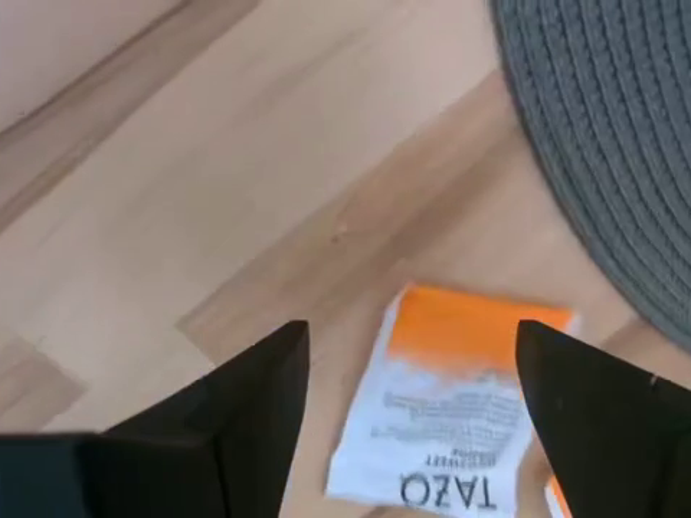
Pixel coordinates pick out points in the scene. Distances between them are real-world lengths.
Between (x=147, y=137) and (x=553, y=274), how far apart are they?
0.115 m

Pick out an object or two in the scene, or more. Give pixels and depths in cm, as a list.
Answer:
- white-and-orange sachet (445, 410): 14.3 cm

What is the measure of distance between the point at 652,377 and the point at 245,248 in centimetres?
9.2

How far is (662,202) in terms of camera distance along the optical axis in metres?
0.132

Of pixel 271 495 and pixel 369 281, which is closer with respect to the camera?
pixel 271 495

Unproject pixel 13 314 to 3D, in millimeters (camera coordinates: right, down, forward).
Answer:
(-81, 14, 118)

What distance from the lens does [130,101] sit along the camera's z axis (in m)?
0.107

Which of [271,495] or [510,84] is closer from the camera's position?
[271,495]

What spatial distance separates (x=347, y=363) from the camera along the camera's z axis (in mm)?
135

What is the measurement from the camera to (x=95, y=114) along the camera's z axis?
0.107 metres

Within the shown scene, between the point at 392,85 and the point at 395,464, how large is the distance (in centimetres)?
11.3

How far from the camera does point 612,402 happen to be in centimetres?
6.8

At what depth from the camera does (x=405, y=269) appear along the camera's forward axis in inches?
5.06

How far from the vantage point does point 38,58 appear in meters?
0.102

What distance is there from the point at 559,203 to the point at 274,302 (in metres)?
0.084

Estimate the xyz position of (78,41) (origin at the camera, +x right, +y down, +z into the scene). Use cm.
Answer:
(-5.6, -4.6, 10.2)

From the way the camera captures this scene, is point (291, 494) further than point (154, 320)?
Yes

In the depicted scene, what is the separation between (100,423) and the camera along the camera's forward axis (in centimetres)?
13.0
